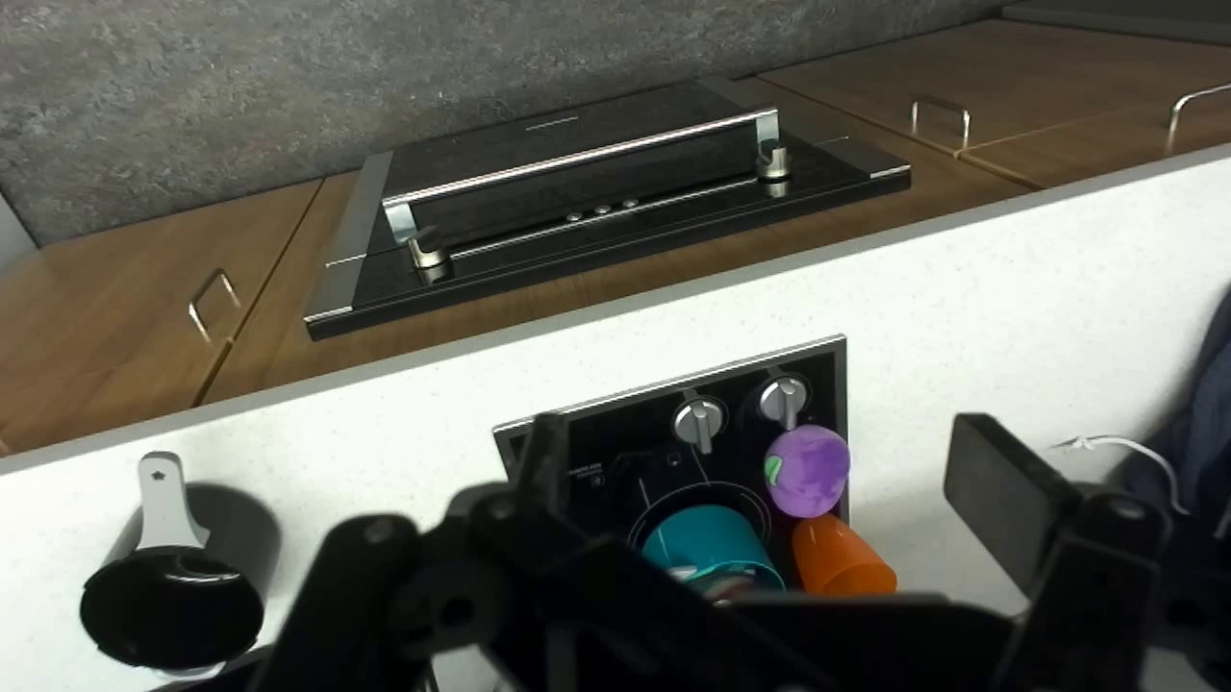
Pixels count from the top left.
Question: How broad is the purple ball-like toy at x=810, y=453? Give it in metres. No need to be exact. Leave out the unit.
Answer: 0.07

